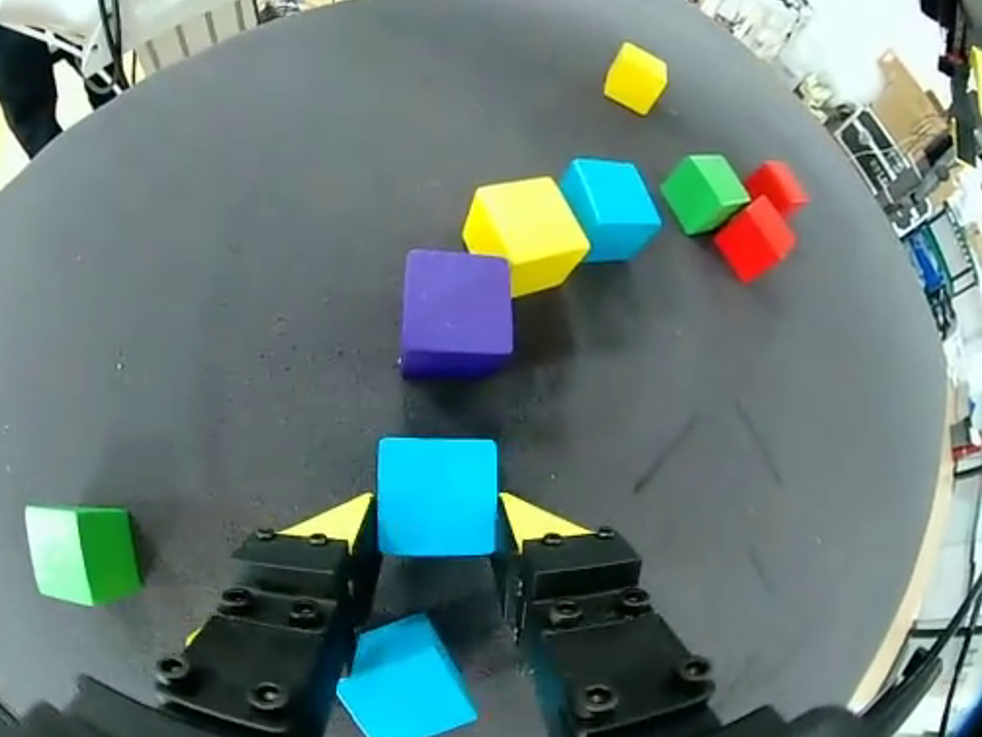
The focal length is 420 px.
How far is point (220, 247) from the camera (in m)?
0.139
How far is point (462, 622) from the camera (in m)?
0.113
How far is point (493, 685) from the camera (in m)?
0.106
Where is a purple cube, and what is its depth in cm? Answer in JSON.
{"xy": [454, 309], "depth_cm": 11.1}
